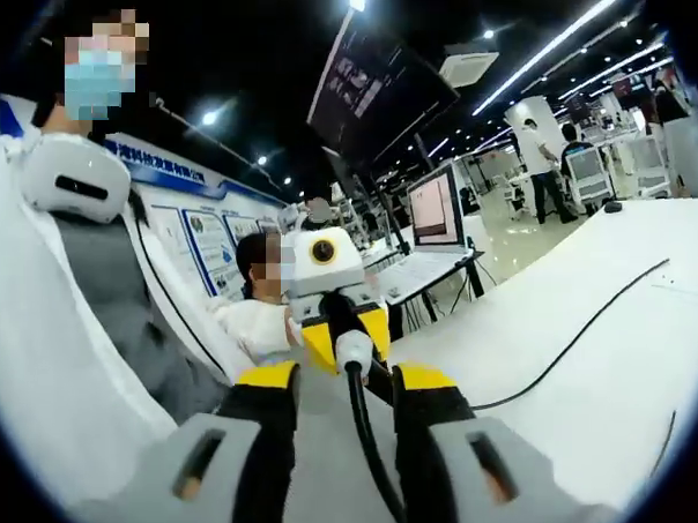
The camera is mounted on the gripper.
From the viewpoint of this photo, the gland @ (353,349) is 13 cm away.
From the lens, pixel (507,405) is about 26 cm away.
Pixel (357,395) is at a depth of 10 cm.
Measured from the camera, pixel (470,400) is 32 cm away.
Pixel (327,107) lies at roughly 76 cm from the camera.
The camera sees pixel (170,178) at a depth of 186 cm.
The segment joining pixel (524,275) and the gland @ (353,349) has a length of 69 cm.
